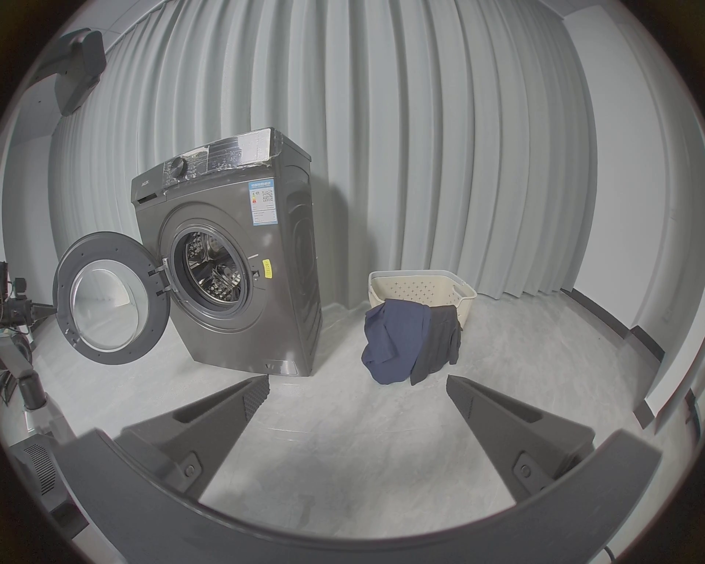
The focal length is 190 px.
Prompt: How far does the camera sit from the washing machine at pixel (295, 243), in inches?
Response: 22.0 inches

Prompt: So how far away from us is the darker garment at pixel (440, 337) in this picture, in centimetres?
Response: 60.1 centimetres

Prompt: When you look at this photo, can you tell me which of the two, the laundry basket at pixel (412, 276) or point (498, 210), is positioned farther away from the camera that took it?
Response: Point (498, 210)

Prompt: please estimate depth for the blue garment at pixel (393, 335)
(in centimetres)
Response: 57.6 centimetres

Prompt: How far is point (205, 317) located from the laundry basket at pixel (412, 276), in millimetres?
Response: 850 millimetres

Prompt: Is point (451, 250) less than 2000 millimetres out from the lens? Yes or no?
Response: Yes

